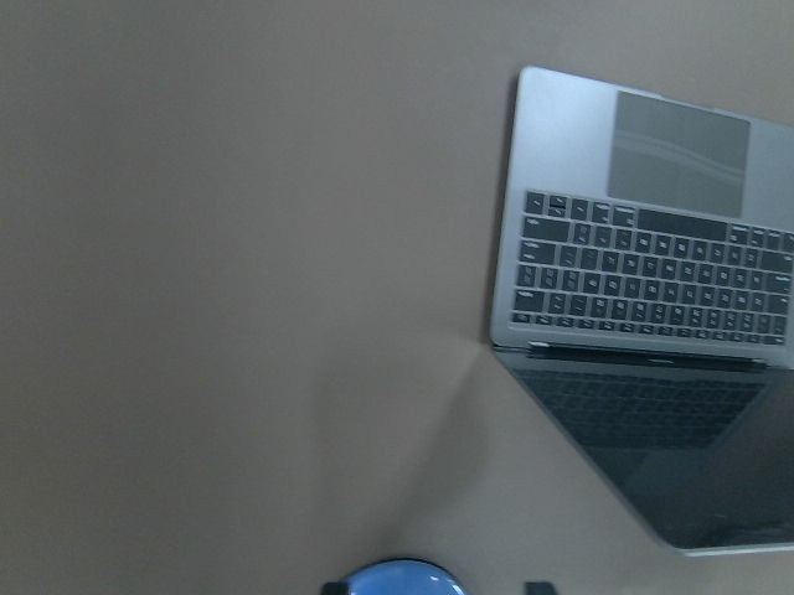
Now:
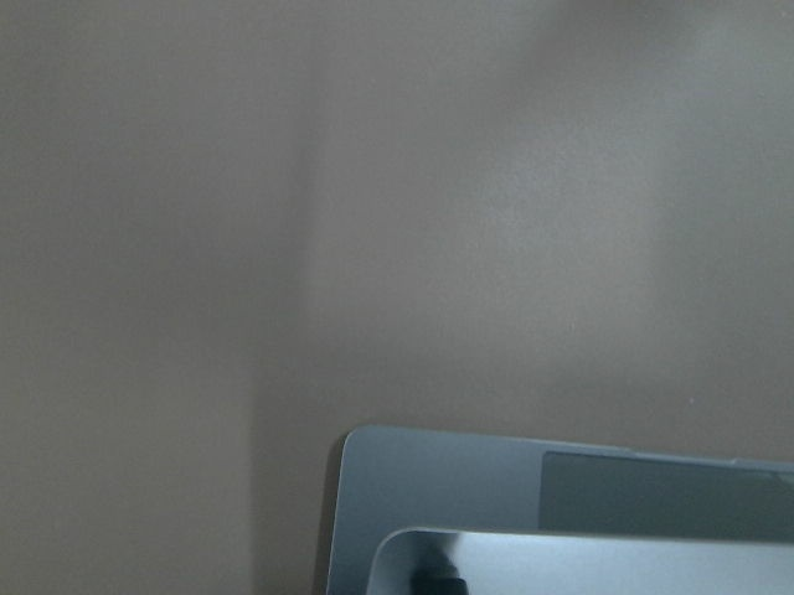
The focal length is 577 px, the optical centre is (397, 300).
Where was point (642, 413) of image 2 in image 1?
[666, 83]
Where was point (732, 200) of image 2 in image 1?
out of view
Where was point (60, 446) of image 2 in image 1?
[376, 64]
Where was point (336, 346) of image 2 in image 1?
[510, 25]
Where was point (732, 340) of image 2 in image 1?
[717, 48]
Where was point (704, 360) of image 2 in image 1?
[701, 57]
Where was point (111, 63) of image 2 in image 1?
out of view
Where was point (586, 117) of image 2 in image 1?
out of view
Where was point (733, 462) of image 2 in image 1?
[713, 114]
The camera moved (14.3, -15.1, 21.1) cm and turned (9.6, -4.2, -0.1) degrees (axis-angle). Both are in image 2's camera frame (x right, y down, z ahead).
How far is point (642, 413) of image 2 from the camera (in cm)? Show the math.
Same point in image 1: (666, 83)
Lens distortion: small
With the camera's turn undone = (666, 83) rotated by (-9.6, 4.2, 0.1) degrees = (705, 182)
Shift in y = 182 - 413 = -231 px
Pixels from centre = 182 - 300 = -118 px
Depth = (focal length × move down - pixels from centre × move ahead) / shift = (577 × (-15.1) - (-118) × 21.1) / (-231) = (-8712.7 - (-2489.8)) / (-231) = -6222.9 / (-231) = 26.9 cm
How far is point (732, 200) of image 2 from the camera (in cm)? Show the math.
Same point in image 1: out of view, so can't triangulate
Estimated depth ≈ 29.4 cm
